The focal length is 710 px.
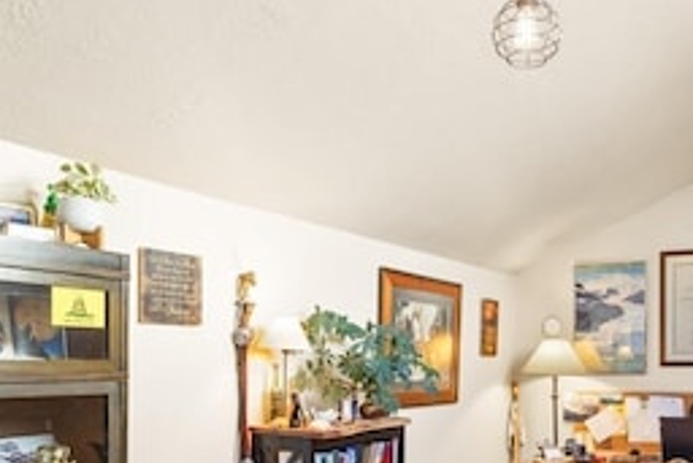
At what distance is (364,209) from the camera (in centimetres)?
359

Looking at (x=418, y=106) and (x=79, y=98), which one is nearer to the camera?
(x=79, y=98)

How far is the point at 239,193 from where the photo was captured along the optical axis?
308cm

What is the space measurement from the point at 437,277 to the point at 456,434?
1.05 metres

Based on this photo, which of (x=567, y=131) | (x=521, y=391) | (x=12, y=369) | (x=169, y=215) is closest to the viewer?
(x=12, y=369)

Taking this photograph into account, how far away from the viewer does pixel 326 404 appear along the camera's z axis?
3.28 metres

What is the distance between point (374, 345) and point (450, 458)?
4.93ft

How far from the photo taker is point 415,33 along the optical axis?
2592 mm

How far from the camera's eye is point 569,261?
17.1ft

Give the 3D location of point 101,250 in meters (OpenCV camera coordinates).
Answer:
(-0.71, 0.08, 2.36)

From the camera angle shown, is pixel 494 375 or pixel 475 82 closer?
pixel 475 82

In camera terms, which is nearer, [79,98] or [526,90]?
[79,98]

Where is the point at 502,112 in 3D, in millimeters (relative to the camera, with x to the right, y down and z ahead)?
(712, -505, 3188)

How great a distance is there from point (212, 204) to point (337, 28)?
3.08 ft

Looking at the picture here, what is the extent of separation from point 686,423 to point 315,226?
2.24 metres

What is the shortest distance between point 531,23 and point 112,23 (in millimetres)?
1147

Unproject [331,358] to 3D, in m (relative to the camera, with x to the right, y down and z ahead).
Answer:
(-0.04, 0.61, 3.32)

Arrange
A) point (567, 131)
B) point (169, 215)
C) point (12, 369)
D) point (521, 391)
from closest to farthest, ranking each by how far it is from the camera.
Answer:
point (12, 369), point (169, 215), point (567, 131), point (521, 391)

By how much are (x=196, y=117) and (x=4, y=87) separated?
1.84 ft

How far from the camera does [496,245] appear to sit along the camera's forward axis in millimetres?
4726

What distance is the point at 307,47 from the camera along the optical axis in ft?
8.20

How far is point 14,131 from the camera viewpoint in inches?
94.7

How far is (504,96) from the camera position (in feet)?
10.1
